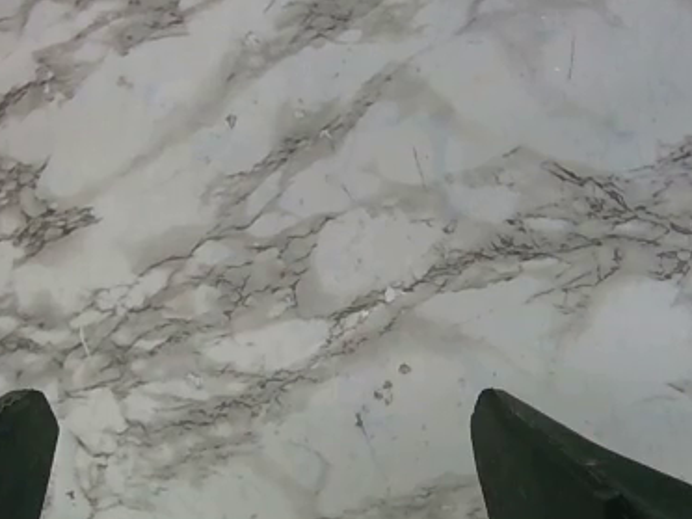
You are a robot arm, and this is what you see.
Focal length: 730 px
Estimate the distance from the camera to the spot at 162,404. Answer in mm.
408 mm
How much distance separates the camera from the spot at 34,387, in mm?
442 mm
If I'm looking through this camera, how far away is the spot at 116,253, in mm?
428 mm
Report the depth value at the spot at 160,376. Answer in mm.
410 mm
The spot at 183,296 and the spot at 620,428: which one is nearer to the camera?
the spot at 620,428
